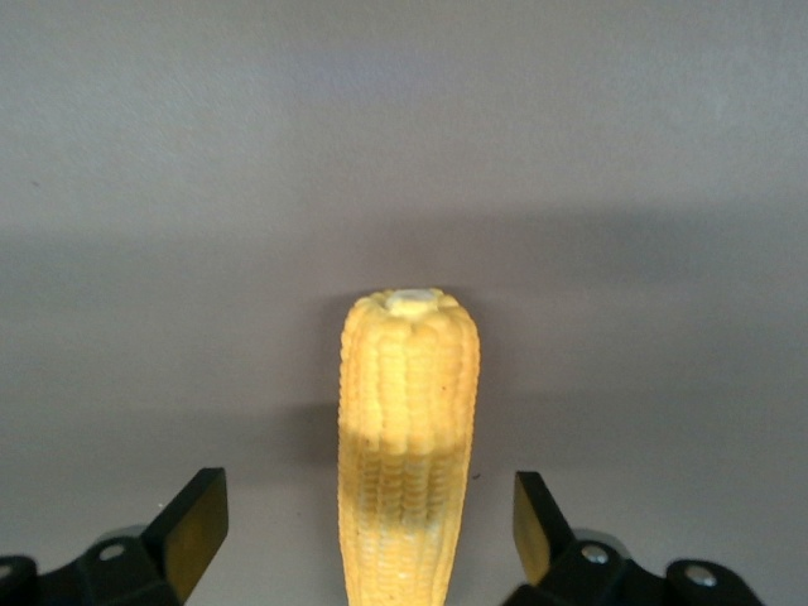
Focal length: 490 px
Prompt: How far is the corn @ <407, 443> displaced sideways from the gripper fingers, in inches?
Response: 0.4in to the right.

